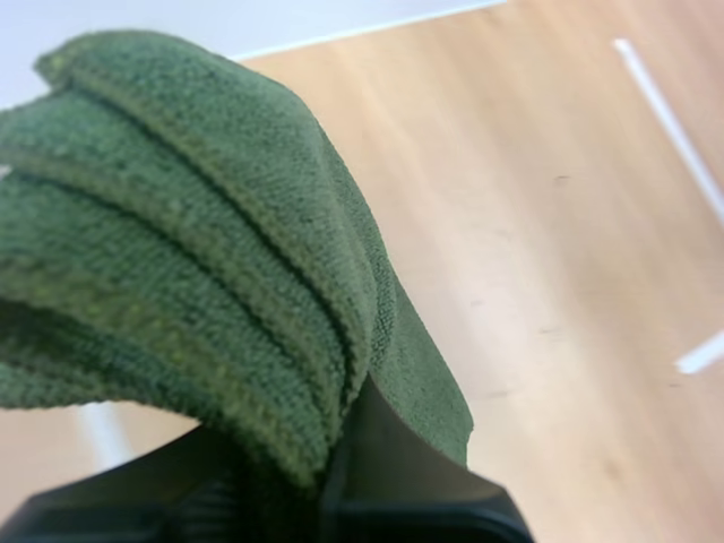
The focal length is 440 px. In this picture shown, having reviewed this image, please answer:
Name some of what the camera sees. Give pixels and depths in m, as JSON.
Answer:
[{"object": "towel", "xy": [192, 261], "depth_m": 0.076}]

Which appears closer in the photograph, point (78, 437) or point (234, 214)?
point (234, 214)

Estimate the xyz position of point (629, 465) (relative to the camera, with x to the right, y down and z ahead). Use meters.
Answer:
(0.158, 0.120, 0.265)

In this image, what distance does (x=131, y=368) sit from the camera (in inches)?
2.78

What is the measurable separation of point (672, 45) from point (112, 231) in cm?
45.4

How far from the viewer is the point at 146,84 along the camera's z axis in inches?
3.04

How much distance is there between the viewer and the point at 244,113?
89mm

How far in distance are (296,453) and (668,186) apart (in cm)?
35.6

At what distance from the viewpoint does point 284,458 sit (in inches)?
2.99

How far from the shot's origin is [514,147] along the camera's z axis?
1.000 feet

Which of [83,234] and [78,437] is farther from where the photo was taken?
[78,437]

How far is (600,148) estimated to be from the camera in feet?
1.05

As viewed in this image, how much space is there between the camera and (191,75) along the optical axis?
0.270 feet

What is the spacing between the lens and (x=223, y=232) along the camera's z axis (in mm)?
79

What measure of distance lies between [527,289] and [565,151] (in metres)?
0.11

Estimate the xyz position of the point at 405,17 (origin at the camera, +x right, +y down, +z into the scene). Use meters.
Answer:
(0.024, -0.171, 0.296)

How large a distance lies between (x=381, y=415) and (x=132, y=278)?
5.0cm

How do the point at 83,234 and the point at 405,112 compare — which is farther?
the point at 405,112
